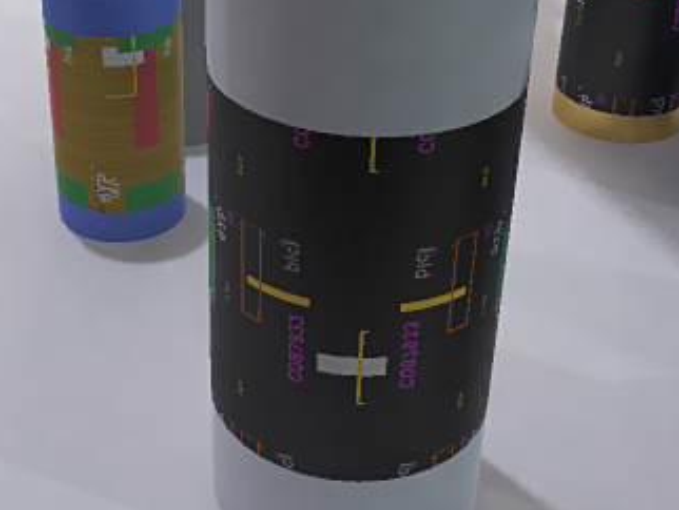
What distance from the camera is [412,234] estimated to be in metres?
0.34

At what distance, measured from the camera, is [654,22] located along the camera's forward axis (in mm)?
614

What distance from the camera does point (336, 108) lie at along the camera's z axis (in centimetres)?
32.3

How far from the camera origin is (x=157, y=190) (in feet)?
1.82

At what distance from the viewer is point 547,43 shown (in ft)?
2.44

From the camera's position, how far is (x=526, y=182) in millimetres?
616

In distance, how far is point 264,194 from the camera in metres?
0.35

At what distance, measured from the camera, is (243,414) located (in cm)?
39.5
